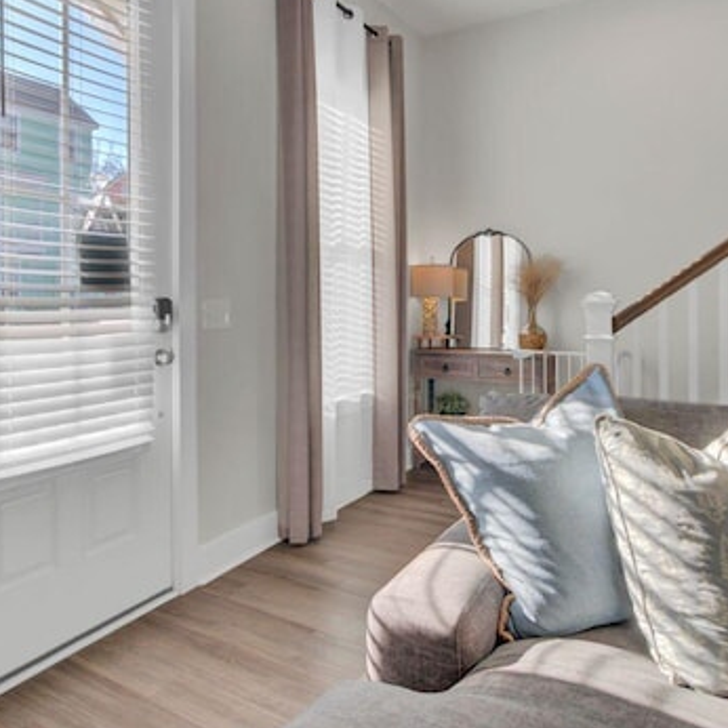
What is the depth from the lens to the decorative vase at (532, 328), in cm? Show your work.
Edge pixels: (536, 307), (531, 350)
Physical size across the view ≈ 27.8 cm
Apparent size = √((536 − 531)² + (350 − 307)²) = 43 px
Focal length ≈ 630 px
Distance from the camera = focal length × physical size ÷ apparent size = 630 × 27.8 ÷ 43 = 407.3 cm
